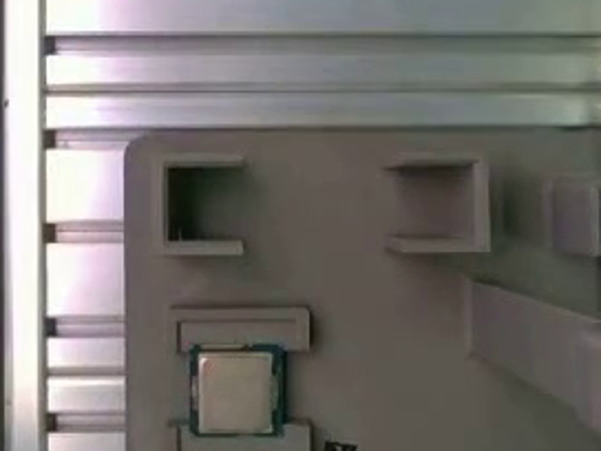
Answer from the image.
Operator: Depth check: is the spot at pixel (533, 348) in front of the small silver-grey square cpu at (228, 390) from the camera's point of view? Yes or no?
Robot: Yes
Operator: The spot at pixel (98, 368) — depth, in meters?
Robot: 0.372
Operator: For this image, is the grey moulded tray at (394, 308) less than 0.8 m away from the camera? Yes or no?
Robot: Yes
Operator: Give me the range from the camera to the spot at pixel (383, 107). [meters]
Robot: 0.382
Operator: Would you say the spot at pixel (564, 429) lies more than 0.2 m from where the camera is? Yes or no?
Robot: Yes
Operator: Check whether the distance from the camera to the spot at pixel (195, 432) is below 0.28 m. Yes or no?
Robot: No
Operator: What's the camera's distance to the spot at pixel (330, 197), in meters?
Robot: 0.374
